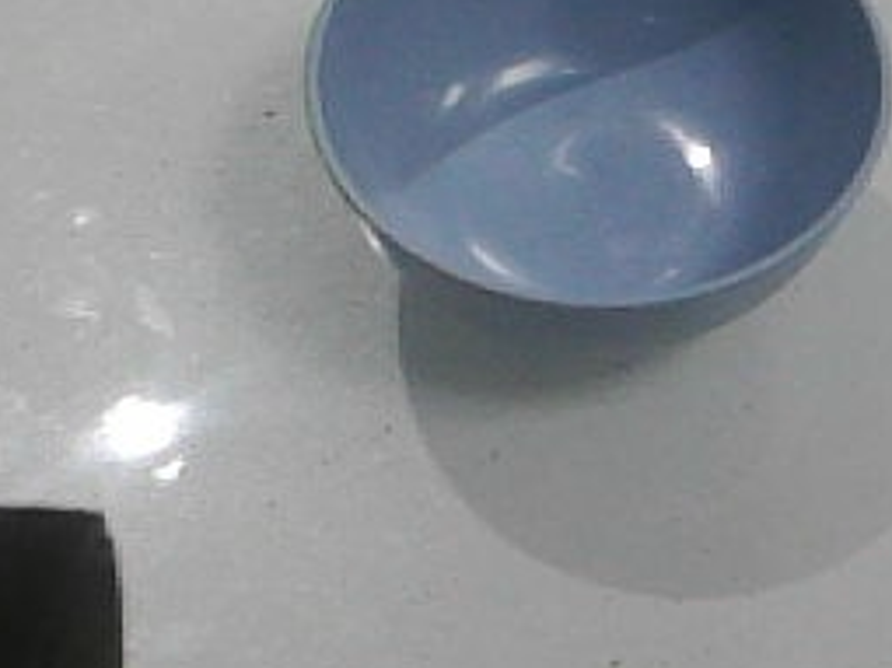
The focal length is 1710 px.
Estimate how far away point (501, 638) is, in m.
0.375
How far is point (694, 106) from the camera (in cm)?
45.1
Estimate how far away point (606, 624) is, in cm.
37.7
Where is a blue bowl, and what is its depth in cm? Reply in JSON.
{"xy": [596, 82], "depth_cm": 45.6}
